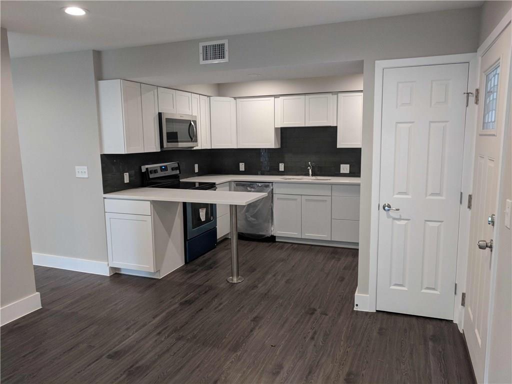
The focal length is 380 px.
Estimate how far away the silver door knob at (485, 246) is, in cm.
217.9
